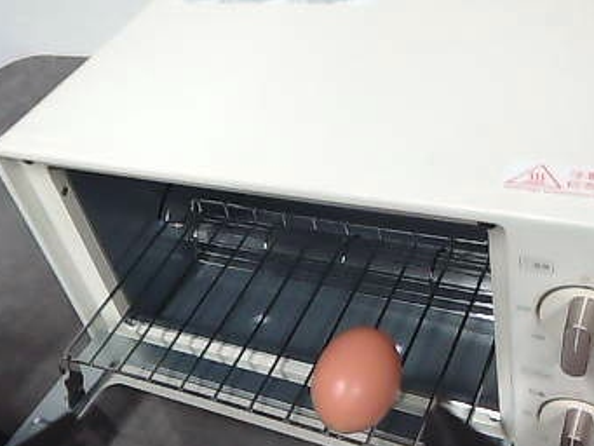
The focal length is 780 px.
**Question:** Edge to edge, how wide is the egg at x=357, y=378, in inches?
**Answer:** 1.8 inches

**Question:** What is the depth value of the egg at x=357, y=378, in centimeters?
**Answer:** 39.3 centimeters

